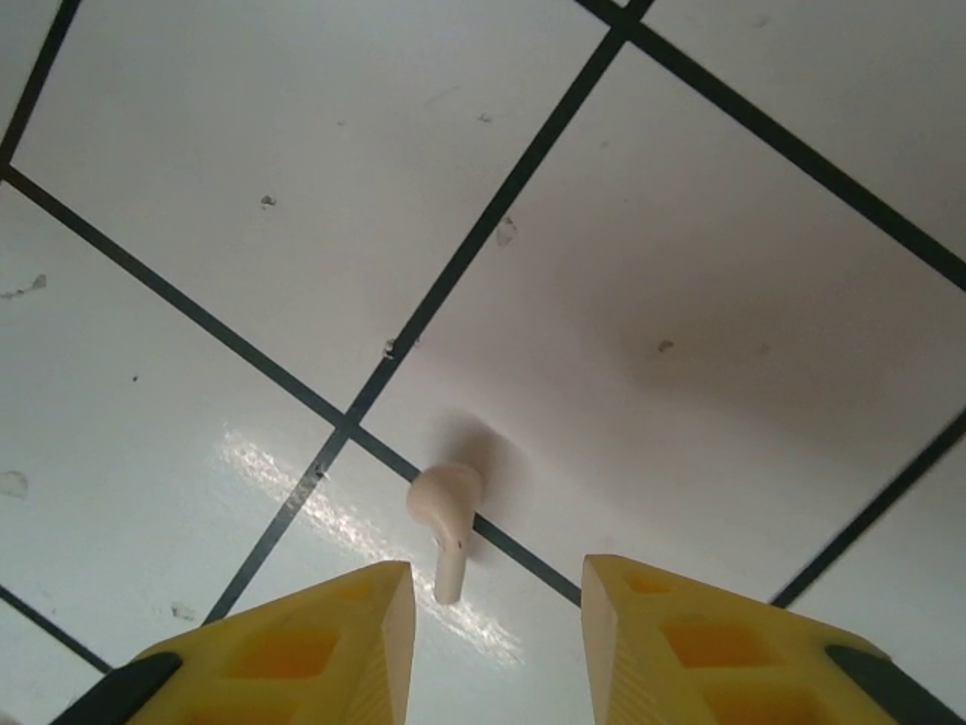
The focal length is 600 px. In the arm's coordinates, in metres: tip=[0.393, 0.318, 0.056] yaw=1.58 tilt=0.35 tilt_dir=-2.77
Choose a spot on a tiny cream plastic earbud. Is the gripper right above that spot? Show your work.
Tiny cream plastic earbud: pixel (444, 497)
Going straight down, the gripper lands at: (517, 497)
Gap right in the picture ≈ -0.014 m
Gap up in the picture ≈ 0.004 m
Picture right, in the arm's axes = (cos(yaw), sin(yaw)) = (cos(1.58), sin(1.58)) = (-0.009, 1.000)
Picture up, in the arm's axes = (-sin(yaw), cos(yaw)) = (-1.000, -0.009)
Move = gap right × picture right + gap up × picture up = -0.014 × (-0.009, 1.000) + 0.004 × (-1.000, -0.009) = (-0.004, -0.014) m
Target = tip + move = (0.393, 0.318) + (-0.004, -0.014) = (0.389, 0.304) m
Length of the move = √((-0.004)² + (-0.014)²) = 0.015 m
Lined up (within 0.02 m)? 0.015 < 0.02, so yes
